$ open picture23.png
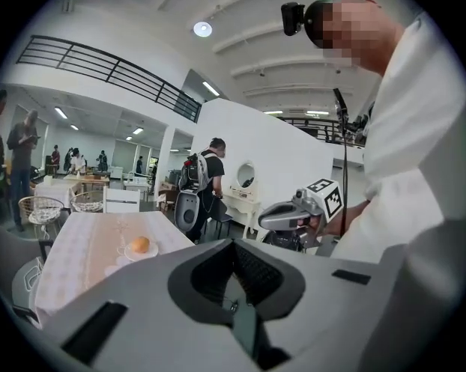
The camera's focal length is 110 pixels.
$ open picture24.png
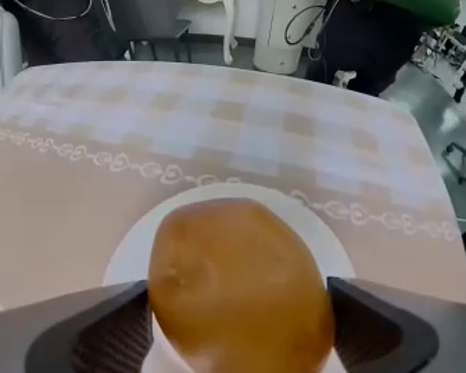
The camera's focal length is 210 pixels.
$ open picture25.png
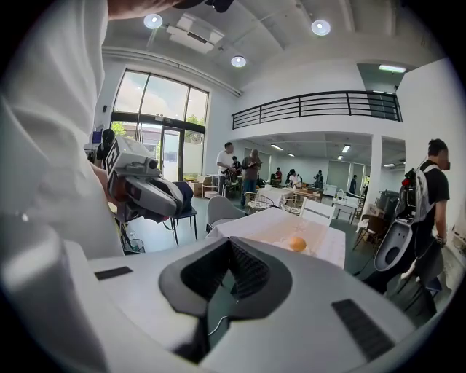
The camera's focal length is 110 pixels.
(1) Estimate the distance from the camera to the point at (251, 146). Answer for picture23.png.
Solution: Approx. 257 cm.
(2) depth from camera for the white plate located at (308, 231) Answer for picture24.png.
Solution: Approx. 13 cm.
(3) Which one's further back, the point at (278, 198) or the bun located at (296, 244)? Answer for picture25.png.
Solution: The point at (278, 198).
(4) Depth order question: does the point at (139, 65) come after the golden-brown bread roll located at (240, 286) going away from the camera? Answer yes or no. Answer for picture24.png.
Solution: Yes.
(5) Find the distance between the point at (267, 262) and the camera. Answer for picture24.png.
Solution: Approx. 6 cm.
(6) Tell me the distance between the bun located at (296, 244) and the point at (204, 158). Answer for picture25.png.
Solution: Approx. 469 cm.
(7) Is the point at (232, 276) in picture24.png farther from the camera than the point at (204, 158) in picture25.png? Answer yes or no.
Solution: No.
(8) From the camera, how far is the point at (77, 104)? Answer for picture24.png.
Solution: Approx. 22 cm.
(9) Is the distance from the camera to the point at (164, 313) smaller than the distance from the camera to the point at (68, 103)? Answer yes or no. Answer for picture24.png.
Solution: Yes.
